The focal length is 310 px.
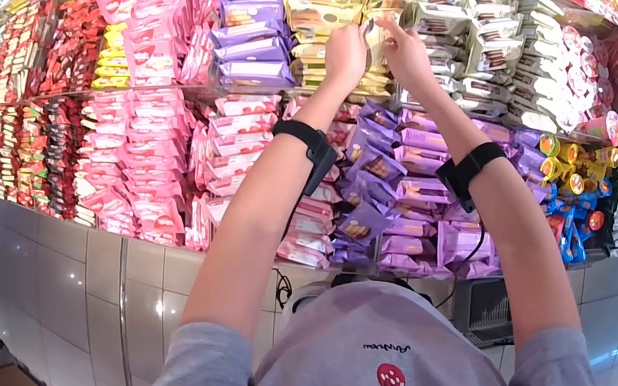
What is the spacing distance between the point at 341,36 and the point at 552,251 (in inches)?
14.40

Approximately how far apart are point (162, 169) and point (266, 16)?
0.313 m

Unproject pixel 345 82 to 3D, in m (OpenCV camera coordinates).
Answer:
(0.044, -0.139, 0.364)

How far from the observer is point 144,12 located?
1.332 feet

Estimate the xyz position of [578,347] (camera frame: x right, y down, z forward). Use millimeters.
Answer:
(196, 123, 138)

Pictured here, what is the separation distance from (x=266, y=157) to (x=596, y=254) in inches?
31.23

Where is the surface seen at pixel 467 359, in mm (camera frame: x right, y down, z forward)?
(124, 140, 198)

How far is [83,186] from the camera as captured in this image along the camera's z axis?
592 millimetres

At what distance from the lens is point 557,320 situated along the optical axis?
17.7 cm

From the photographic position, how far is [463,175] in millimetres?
298

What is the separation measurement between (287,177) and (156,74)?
34.5 cm

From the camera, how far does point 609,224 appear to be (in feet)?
1.575

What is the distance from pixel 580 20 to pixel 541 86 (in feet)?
0.877

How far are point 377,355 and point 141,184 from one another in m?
0.479

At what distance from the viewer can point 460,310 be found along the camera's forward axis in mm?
1285

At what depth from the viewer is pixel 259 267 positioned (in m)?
0.268

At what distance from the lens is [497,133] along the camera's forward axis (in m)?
0.447

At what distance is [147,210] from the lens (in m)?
0.517
